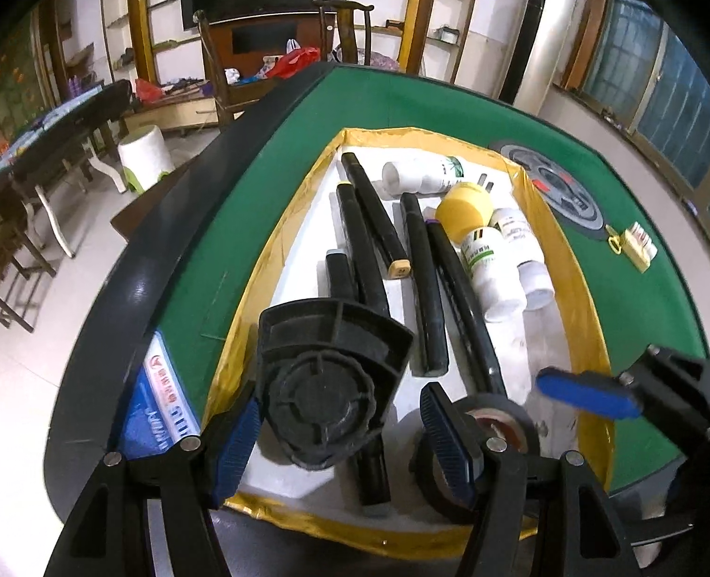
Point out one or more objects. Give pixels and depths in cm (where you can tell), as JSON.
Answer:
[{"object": "tray", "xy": [559, 230], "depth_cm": 17.7}, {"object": "black ribbed plastic caster housing", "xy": [328, 385], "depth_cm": 10.2}, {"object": "black tape roll", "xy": [502, 407], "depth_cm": 10.9}, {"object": "grey round disc", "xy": [554, 188], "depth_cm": 31.7}, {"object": "blue packet", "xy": [159, 404], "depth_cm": 12.1}, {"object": "yellow tagged small box", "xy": [634, 242]}]

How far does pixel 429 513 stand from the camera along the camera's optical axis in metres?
0.101

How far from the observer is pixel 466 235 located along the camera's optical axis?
184mm

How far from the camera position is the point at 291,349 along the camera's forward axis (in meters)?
0.107

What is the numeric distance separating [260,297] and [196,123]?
7.513 ft

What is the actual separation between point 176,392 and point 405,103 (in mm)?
498

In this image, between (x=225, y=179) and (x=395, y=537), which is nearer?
(x=395, y=537)

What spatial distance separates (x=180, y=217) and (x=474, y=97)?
702 millimetres

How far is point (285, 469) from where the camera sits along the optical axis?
108 mm

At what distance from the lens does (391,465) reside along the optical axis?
0.115 m

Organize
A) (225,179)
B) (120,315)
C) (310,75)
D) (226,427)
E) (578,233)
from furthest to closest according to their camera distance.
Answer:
1. (310,75)
2. (578,233)
3. (225,179)
4. (120,315)
5. (226,427)

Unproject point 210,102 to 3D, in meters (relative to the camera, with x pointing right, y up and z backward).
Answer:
(-1.005, 1.360, -1.555)

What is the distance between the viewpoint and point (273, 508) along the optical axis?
0.281 feet

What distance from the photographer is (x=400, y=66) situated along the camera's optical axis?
1.646 metres

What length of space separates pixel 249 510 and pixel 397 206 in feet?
0.708

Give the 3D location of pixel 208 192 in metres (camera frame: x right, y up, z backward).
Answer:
(-0.122, 0.084, -0.213)

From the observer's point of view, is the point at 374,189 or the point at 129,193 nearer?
the point at 374,189

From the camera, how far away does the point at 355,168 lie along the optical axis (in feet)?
0.750
